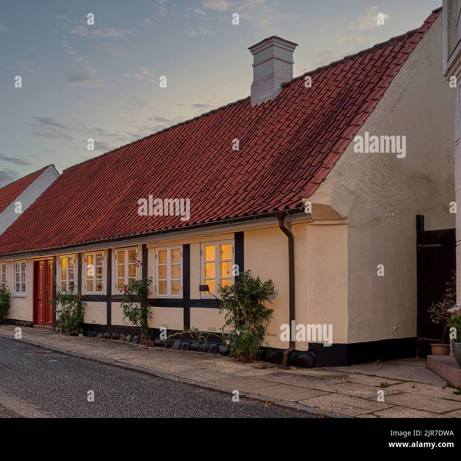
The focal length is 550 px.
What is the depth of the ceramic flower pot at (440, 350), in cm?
928.9
